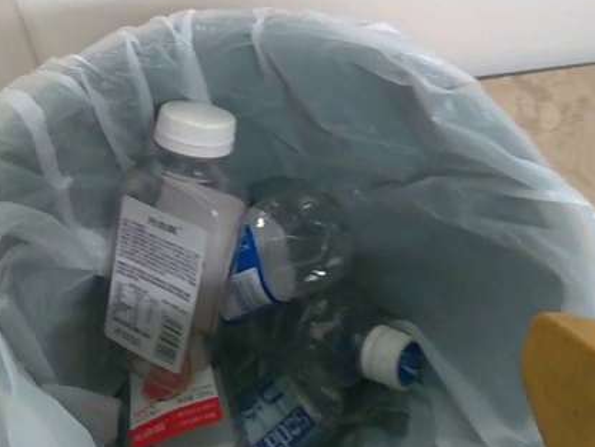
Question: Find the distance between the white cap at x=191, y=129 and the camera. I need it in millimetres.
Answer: 272 mm

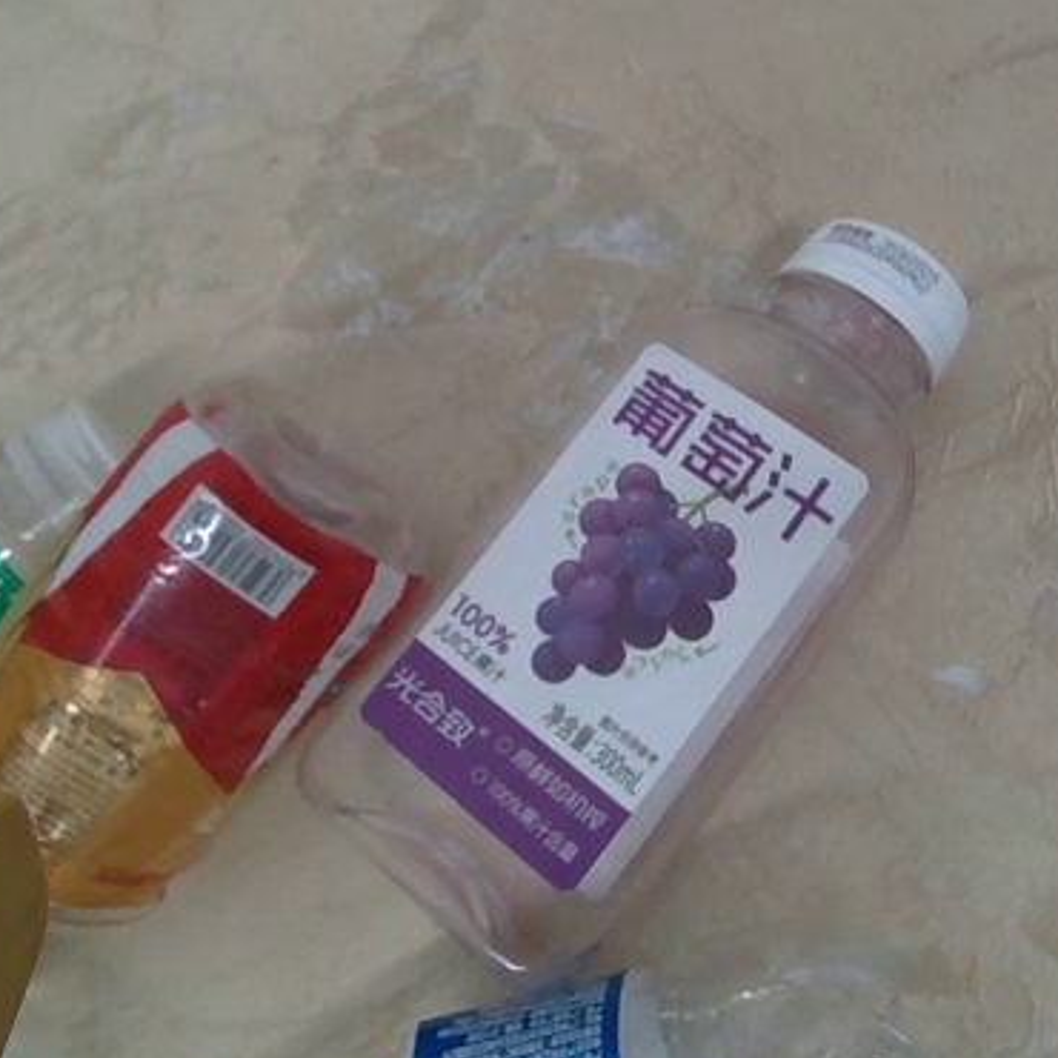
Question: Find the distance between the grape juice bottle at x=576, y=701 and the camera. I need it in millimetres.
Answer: 203 mm

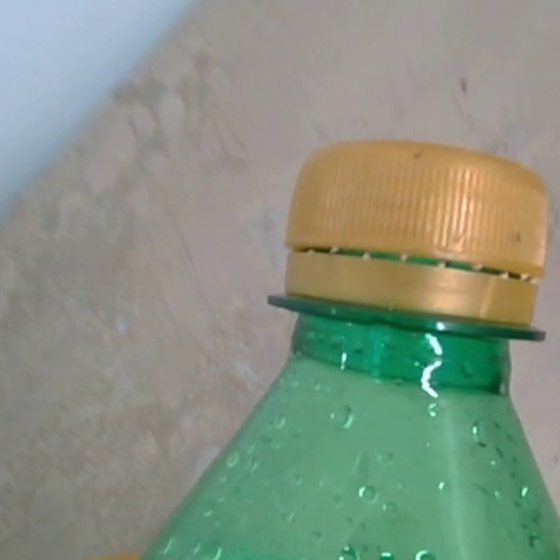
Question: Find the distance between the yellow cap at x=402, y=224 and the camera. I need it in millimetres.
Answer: 76 mm

